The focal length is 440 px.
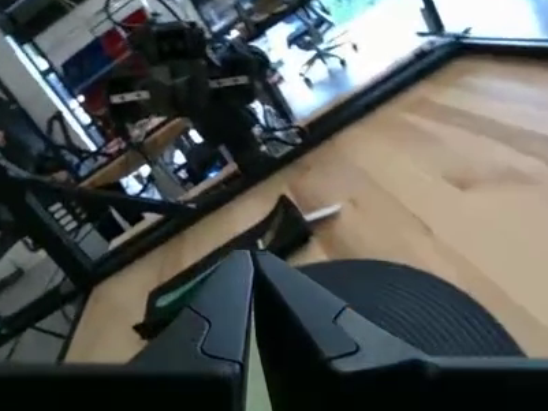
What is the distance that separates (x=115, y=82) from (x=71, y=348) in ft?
1.25

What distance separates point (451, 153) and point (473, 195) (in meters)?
0.09

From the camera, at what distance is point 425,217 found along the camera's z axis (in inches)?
17.27

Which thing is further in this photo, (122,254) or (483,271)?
(122,254)

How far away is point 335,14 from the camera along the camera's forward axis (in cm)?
387.4

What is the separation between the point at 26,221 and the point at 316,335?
0.73m

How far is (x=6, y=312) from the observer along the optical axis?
781 mm

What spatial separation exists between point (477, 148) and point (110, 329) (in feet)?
1.67

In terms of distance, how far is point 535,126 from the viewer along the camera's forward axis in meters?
0.47

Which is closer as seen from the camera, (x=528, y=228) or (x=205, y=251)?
(x=528, y=228)

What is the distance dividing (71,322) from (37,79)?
3.92 m

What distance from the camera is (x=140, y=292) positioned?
64.2cm

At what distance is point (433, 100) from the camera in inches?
25.44

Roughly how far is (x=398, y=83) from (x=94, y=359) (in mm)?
609

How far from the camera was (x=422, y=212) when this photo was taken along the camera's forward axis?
0.45m

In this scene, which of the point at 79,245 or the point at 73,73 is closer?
the point at 79,245

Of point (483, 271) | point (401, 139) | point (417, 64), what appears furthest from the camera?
point (417, 64)

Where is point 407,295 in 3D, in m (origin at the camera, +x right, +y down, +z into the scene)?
(0.105, 0.071, 0.366)

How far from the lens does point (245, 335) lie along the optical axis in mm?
66

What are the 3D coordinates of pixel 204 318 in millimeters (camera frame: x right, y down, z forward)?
(-11, 18, 69)

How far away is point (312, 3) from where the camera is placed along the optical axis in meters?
3.77

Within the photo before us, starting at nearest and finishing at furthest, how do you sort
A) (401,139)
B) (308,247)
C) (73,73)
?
(308,247) < (401,139) < (73,73)

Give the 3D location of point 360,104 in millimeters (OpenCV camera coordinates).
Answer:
(138, -165, 741)
